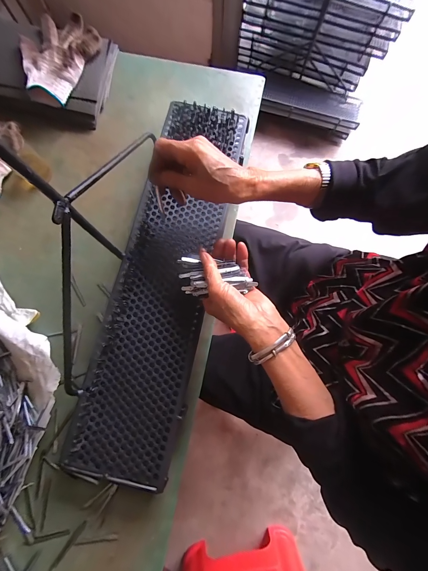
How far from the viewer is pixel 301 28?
1.027 meters

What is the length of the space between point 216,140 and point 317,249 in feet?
0.929

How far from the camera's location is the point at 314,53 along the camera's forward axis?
3.615 ft

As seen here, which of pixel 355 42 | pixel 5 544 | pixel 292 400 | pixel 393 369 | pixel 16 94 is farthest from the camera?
pixel 355 42

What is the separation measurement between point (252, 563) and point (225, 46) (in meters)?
2.098

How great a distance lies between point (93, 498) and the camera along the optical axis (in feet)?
1.238

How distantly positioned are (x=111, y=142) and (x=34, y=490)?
2.118ft

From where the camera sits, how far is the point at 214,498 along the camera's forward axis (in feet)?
2.973

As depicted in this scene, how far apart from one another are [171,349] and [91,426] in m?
0.151

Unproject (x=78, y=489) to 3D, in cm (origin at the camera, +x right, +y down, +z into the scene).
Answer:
(-20.8, 31.4, 37.6)

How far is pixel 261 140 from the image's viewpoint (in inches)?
48.00

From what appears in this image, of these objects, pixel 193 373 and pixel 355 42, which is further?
pixel 355 42

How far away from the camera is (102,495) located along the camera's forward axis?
0.379 m

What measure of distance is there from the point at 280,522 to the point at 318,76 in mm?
1898

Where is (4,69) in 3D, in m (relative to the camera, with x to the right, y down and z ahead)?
(-0.425, -0.438, 0.497)

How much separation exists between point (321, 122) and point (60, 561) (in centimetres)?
160.4

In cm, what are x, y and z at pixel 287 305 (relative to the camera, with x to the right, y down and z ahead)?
(14.8, 4.0, 49.0)

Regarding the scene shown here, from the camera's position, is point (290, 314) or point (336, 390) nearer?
point (336, 390)

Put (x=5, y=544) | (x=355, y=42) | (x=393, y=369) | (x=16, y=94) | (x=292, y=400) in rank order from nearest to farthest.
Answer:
1. (x=393, y=369)
2. (x=292, y=400)
3. (x=5, y=544)
4. (x=16, y=94)
5. (x=355, y=42)

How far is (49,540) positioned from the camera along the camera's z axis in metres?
0.369

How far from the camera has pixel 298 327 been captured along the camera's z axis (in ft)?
1.335

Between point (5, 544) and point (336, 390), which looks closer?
point (336, 390)

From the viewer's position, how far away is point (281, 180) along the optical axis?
12.84 inches
